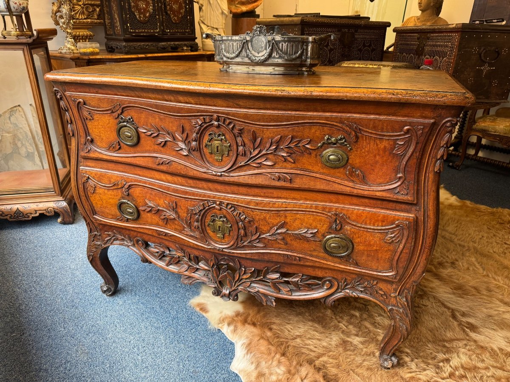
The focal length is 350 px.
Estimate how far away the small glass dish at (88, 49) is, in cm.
243.8
